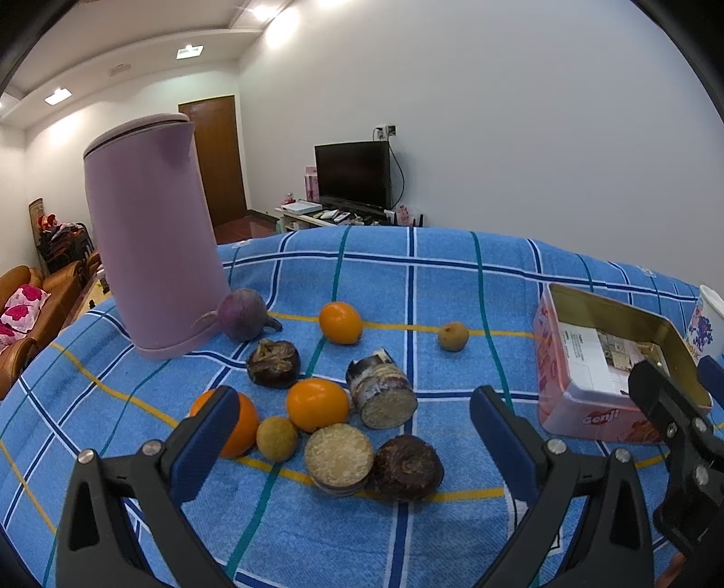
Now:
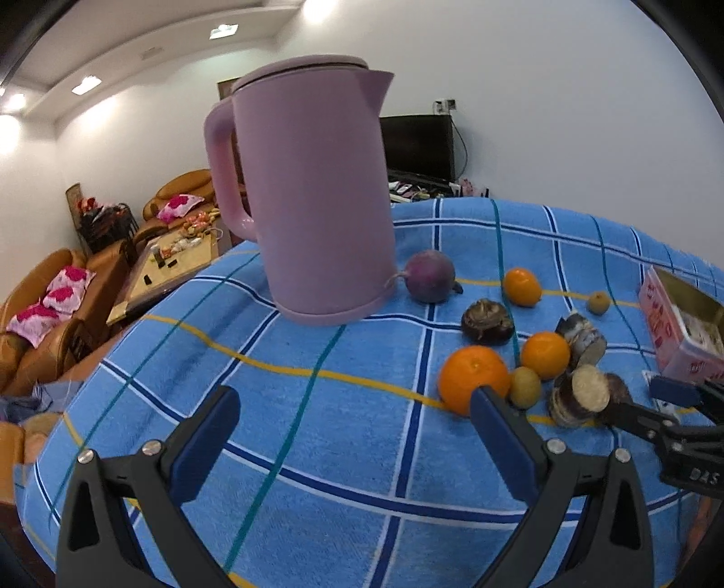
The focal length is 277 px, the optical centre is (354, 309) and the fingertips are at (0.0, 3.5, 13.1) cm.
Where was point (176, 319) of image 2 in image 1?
[64, 346]
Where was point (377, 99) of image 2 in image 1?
[180, 159]
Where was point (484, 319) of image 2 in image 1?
[259, 361]
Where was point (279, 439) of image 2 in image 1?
[97, 447]
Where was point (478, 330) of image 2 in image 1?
[251, 372]
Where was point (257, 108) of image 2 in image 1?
[95, 173]
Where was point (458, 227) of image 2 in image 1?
[298, 260]
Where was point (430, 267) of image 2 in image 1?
[230, 307]
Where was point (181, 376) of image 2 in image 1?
[58, 394]
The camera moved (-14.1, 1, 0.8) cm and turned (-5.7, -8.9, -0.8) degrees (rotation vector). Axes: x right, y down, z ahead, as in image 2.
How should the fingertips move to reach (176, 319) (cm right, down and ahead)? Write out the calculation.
Match in image 1: (64, 346)
Lens distortion: too large to triangulate
Depth ≈ 24.1 cm
Right of the camera ≈ -18.2 cm
Down from the camera ≈ 1.0 cm
Offset = (right, down, depth) - fingertips = (-18.2, 1.0, 24.1) - (0.0, 3.5, 13.1) = (-18.2, -2.5, 11.0) cm
Is that point where the fingertips would close? no
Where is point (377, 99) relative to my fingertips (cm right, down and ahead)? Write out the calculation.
Match in image 1: (180, 159)
Lens distortion: too large to triangulate
Depth ≈ 17.4 cm
Right of the camera ≈ 1.9 cm
Down from the camera ≈ -16.8 cm
Offset = (right, down, depth) - fingertips = (1.9, -16.8, 17.4) - (0.0, 3.5, 13.1) = (1.9, -20.3, 4.3) cm
Is that point where the fingertips would close? no
